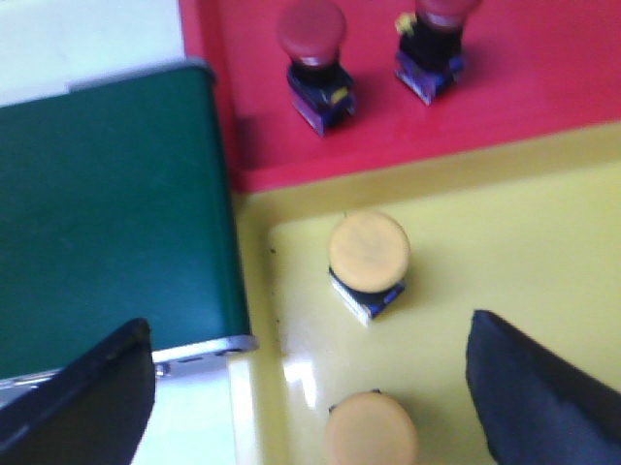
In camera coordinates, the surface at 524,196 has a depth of 30 cm.
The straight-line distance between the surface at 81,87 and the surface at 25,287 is 11 cm.
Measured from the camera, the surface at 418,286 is 29 cm away.
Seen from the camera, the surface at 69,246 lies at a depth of 24 cm.
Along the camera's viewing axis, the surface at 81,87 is 27 cm out.
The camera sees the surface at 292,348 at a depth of 28 cm.
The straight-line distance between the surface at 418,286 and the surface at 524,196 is 9 cm.
